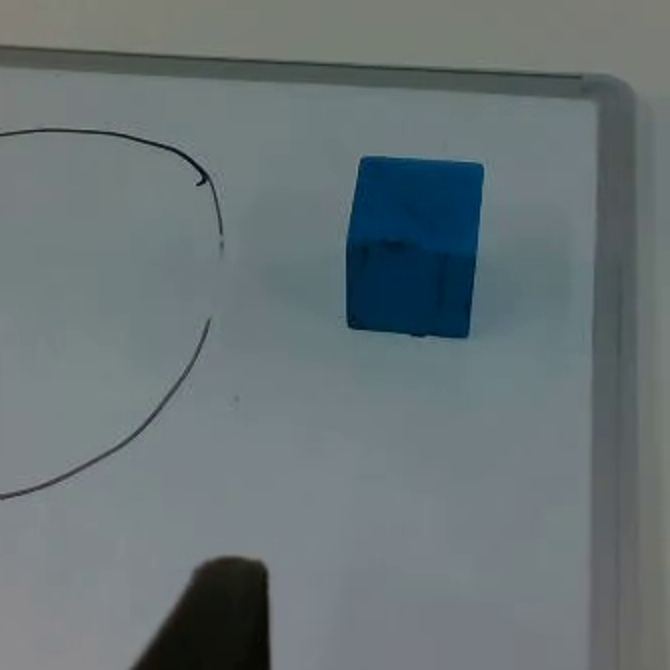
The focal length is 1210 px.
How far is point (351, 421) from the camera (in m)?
0.454
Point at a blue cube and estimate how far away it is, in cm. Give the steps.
Location: (417, 245)
Endpoints: (405, 333), (419, 158)
Apparent span = √((419 − 405)² + (333 − 158)²) = 176 px
True span ≈ 6.9 cm
Distance = focal length × true span ÷ apparent span = 1210 × 6.9 ÷ 176 = 47.4 cm
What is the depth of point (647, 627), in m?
0.395
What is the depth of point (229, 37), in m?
0.625
